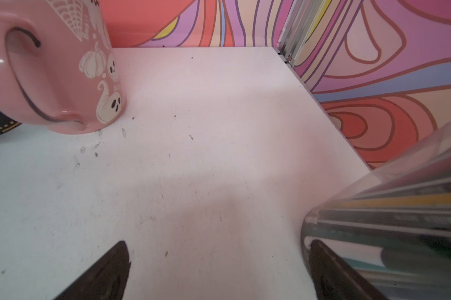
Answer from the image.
Operator: Would a move to the left bring the gripper in line with the pink mug?
Robot: Yes
Operator: vertical gripper-frame offset to the pink mug? No need to be exact. Answer in a sentence.
Robot: Relative to where the jaws point in the wrist view, the pink mug is 8cm up.
Operator: Break down the path from the hand to the handle @ [22, 112] into its three gripper-frame parts. No need to be exact. Answer in a sentence.
Robot: Reaching the handle @ [22, 112] means the fingers travel 11cm to the left, 5cm up and 5cm forward.
